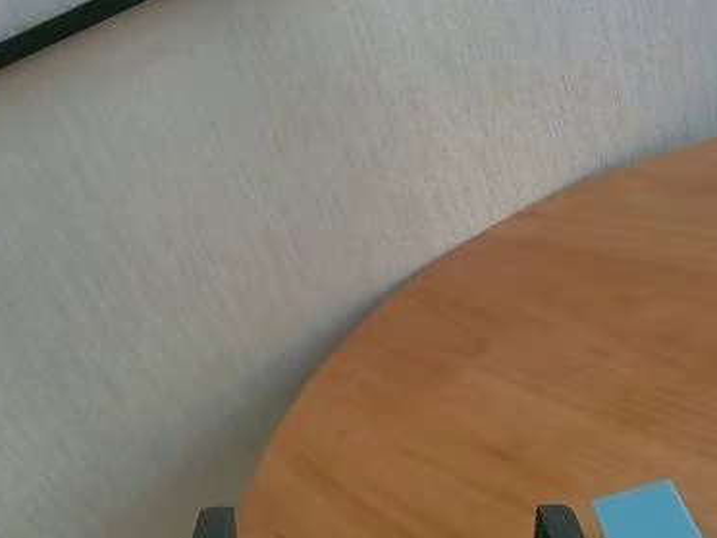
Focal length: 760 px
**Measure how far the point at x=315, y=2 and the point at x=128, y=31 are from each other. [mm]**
115 mm

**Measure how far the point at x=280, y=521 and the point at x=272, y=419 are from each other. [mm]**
180 mm

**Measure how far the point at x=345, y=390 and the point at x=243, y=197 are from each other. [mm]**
143 mm

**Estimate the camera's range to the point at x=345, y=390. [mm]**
463 mm

